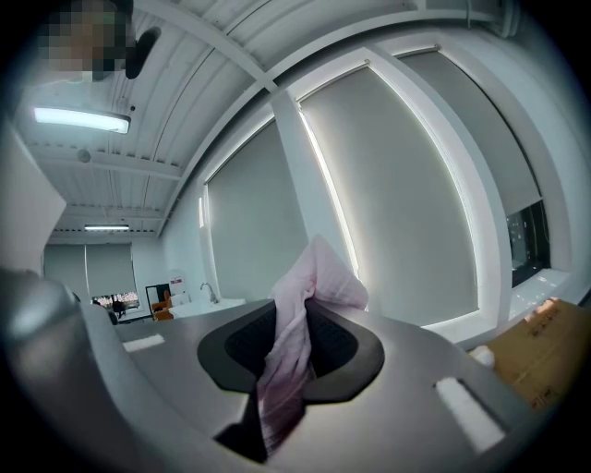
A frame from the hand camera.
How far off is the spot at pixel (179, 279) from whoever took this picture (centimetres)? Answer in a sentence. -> The depth of the spot at pixel (179, 279) is 197.3 centimetres.
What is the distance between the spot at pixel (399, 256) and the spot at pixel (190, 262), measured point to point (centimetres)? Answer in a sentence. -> The spot at pixel (399, 256) and the spot at pixel (190, 262) are 260.0 centimetres apart.
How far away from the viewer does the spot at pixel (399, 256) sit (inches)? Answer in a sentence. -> The spot at pixel (399, 256) has a depth from the camera of 28.1 inches.
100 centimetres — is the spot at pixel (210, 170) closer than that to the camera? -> No
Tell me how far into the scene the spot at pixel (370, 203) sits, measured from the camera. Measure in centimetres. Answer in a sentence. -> Along the camera's viewing axis, the spot at pixel (370, 203) is 80.2 centimetres out.
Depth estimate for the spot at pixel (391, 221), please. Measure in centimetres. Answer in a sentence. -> The camera is separated from the spot at pixel (391, 221) by 74.0 centimetres.
